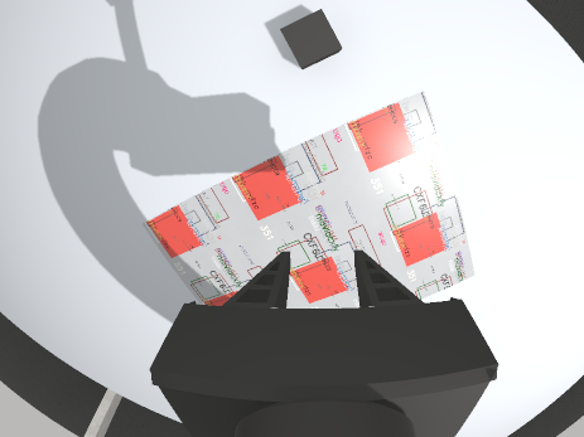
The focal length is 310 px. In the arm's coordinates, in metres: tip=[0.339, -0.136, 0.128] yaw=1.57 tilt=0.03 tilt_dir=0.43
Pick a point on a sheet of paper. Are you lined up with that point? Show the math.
Sheet of paper: at (328, 215)
Where the gripper would land: (320, 192)
Gap right in the image ≈ 0.007 m
Gap up in the image ≈ -0.023 m
Image right, in the arm's axes = (cos(yaw), sin(yaw)) = (cos(1.57), sin(1.57)) = (0.001, 1.000)
Image up, in the arm's axes = (-sin(yaw), cos(yaw)) = (-1.000, 0.001)
Move = gap right × image right + gap up × image up = 0.007 × (0.001, 1.000) + (-0.023) × (-1.000, 0.001) = (0.023, 0.007) m
New position = tip + move = (0.339, -0.136) + (0.023, 0.007) = (0.362, -0.129) m
Length of the move = √(0.023² + 0.007²) = 0.024 m
Lined up (within 0.02 m)? 0.024 ≥ 0.02, so no
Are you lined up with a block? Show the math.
Block: at (312, 39)
Where the gripper would land: (320, 192)
Gap right in the image ≈ -0.004 m
Gap up in the image ≈ 0.125 m
Image right, in the arm's axes = (cos(yaw), sin(yaw)) = (cos(1.57), sin(1.57)) = (0.001, 1.000)
Image up, in the arm's axes = (-sin(yaw), cos(yaw)) = (-1.000, 0.001)
Move = gap right × image right + gap up × image up = -0.004 × (0.001, 1.000) + 0.125 × (-1.000, 0.001) = (-0.125, -0.004) m
New position = tip + move = (0.339, -0.136) + (-0.125, -0.004) = (0.214, -0.140) m
Length of the move = √((-0.125)² + (-0.004)²) = 0.125 m
Lined up (within 0.02 m)? 0.125 ≥ 0.02, so no
